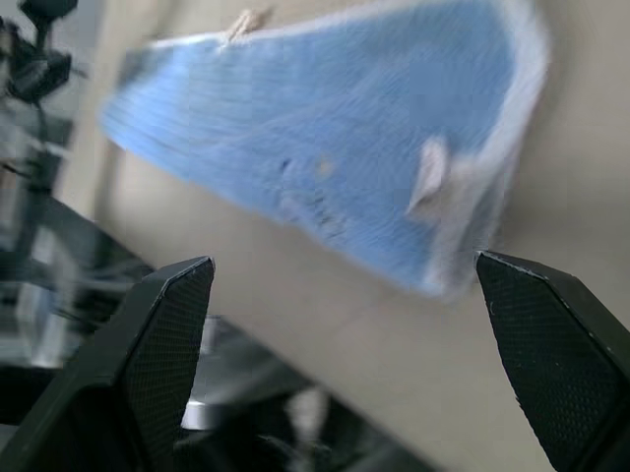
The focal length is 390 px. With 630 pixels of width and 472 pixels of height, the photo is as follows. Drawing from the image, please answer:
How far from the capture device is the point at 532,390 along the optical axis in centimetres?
7.6

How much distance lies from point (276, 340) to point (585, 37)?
6.68 inches

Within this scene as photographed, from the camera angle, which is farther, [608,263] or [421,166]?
[421,166]

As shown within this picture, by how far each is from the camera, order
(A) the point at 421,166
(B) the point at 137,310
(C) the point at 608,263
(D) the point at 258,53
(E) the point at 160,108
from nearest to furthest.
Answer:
1. (B) the point at 137,310
2. (C) the point at 608,263
3. (A) the point at 421,166
4. (D) the point at 258,53
5. (E) the point at 160,108

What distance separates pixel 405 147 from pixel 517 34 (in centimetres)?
5.0

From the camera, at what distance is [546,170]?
115mm

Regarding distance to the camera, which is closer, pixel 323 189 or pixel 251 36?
pixel 323 189

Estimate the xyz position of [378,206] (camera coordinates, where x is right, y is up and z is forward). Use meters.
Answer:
(0.027, 0.012, 0.153)

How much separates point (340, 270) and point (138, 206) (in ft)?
0.830

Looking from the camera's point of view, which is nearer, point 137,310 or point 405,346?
point 137,310

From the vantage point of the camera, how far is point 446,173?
13.4cm

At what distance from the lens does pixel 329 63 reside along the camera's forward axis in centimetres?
19.0

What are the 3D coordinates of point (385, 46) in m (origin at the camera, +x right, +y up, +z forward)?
(0.032, 0.081, 0.165)

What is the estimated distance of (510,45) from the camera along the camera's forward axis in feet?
0.415

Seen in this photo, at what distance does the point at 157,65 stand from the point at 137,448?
37.0cm

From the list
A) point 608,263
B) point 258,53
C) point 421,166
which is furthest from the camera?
point 258,53

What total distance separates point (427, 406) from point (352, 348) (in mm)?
38

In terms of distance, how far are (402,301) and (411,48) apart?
0.326ft

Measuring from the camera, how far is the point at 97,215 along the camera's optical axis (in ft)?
1.427

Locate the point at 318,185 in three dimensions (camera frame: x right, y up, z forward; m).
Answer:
(0.004, 0.023, 0.182)

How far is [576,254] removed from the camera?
10.7cm

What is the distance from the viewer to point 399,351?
0.468 ft

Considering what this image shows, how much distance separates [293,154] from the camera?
0.648ft
